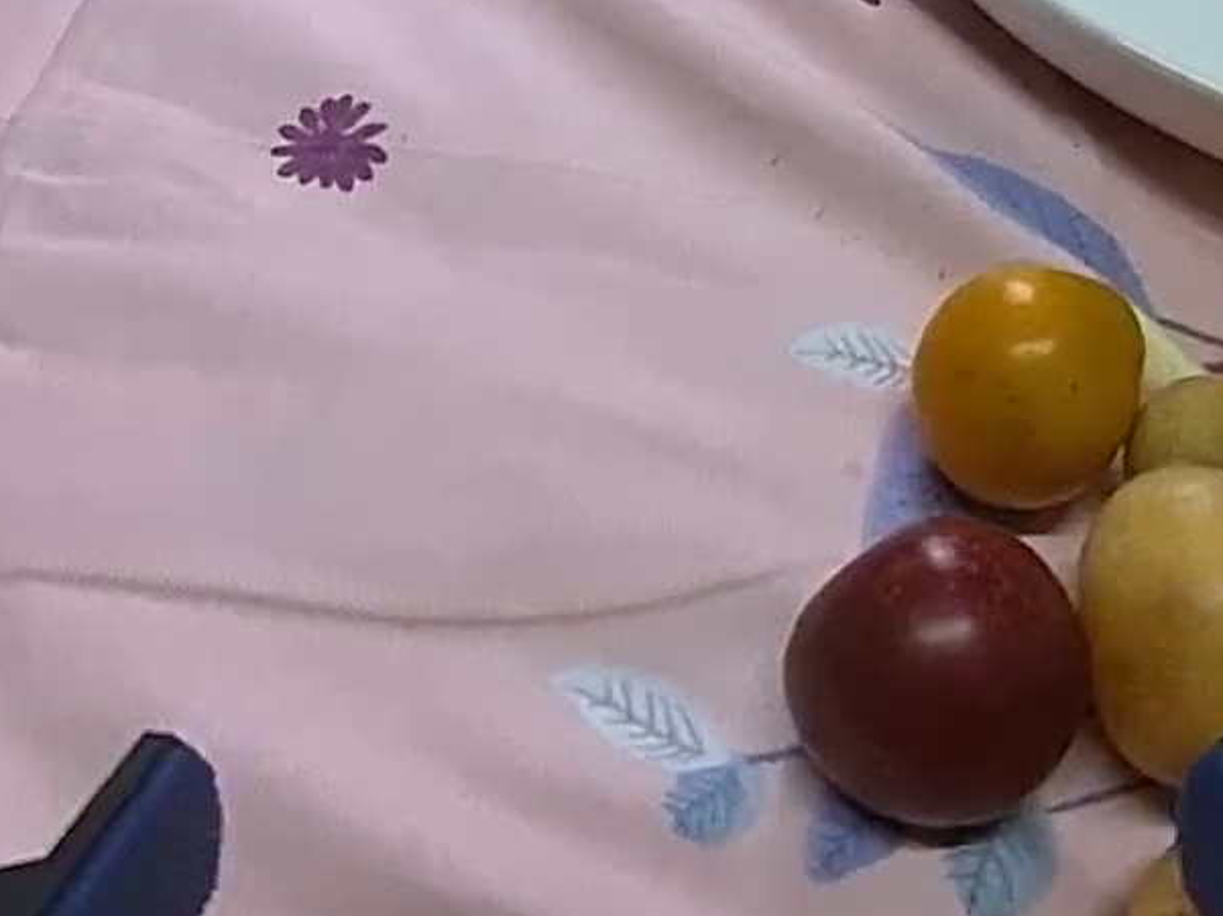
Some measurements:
Determine the physical width of the dark red apple at (x=937, y=676). Tell me briefly.
Maybe 40 mm.
how far away is the dark red apple at (x=937, y=676) from the camera in this shot
Tell me briefly.
It's roughly 150 mm from the lens.
